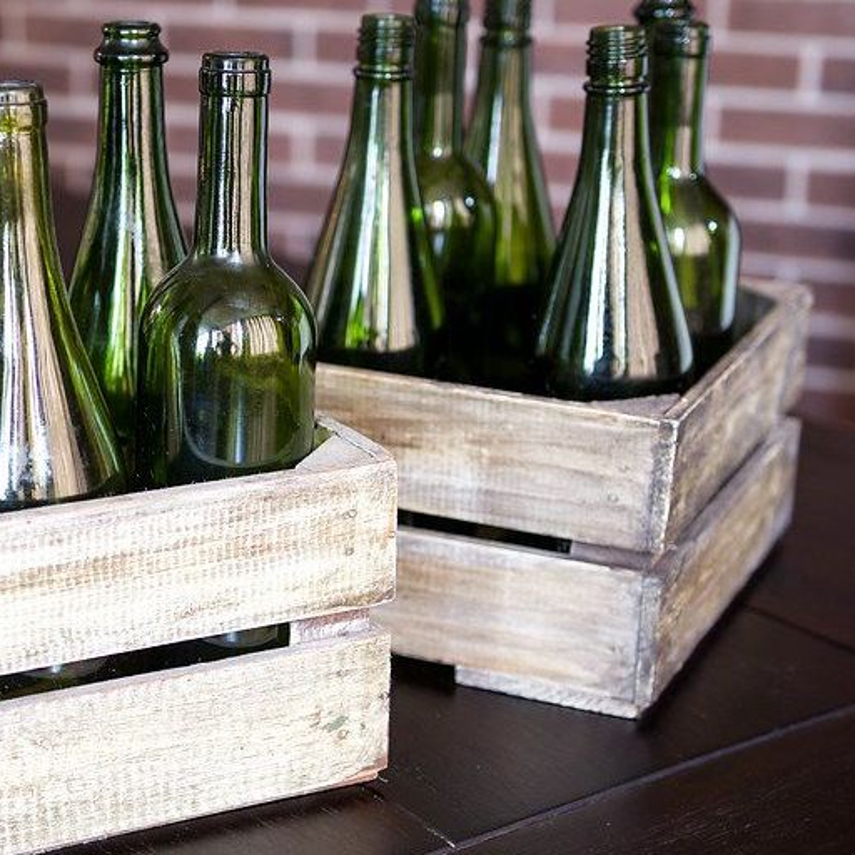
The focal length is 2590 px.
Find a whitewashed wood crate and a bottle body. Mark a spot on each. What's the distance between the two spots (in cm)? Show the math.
Whitewashed wood crate: pixel (595, 496), depth: about 136.3 cm
Bottle body: pixel (229, 321), depth: about 125.4 cm
Offset in the image plane: about 21.1 cm
Depth offset = 136.3 - 125.4 = 10.9 cm
Straight-line distance = sqrt(offset in the image plane^2 + depth offset^2) = sqrt(21.1^2 + 10.9^2) = 23.7 cm
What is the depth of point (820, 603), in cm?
150.4
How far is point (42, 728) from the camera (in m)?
1.205
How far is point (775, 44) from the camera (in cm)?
275.6
